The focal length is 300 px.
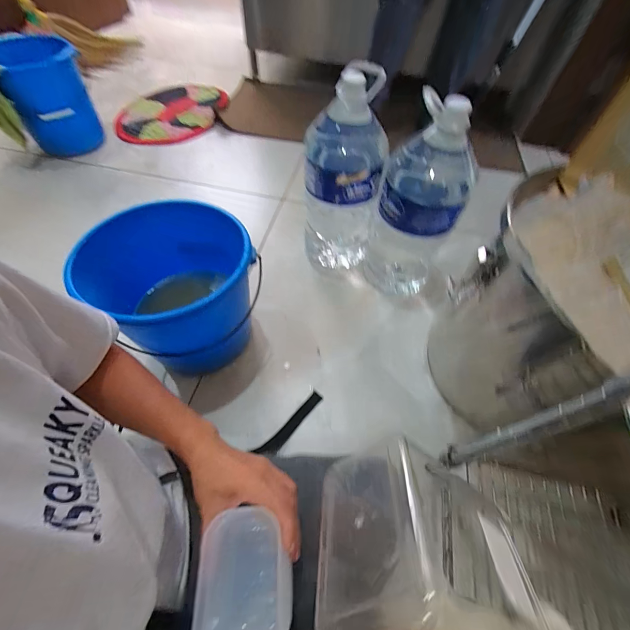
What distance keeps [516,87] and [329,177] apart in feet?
3.110

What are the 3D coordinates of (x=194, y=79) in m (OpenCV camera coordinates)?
(-0.710, -1.381, 1.775)

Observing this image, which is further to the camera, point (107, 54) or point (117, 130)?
point (107, 54)

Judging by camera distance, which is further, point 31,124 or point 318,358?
point 31,124

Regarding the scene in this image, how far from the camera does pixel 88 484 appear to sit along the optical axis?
22.1 cm

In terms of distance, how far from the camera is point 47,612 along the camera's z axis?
180mm

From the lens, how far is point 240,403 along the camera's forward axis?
1.977 feet

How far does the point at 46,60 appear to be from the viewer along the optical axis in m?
0.997

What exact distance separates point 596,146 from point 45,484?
2.140ft

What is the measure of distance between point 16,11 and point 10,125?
1228 millimetres

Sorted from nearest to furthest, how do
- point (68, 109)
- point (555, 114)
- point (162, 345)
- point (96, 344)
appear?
point (96, 344) < point (162, 345) < point (68, 109) < point (555, 114)

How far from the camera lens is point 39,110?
0.916 metres

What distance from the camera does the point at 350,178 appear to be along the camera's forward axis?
57.8 cm

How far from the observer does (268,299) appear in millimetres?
728

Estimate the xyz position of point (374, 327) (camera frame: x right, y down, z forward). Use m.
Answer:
(0.138, 0.030, 0.703)

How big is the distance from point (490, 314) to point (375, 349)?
24.6 cm

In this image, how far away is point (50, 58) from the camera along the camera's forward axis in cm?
100.1

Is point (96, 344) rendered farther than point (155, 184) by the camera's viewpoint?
No

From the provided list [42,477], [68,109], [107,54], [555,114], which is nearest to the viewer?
[42,477]

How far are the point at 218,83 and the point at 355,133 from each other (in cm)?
147.6

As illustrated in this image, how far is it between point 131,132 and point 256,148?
0.498 metres

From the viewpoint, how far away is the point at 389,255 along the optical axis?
2.472ft

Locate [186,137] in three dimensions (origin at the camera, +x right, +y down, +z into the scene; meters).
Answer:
(-0.511, -0.710, 1.207)
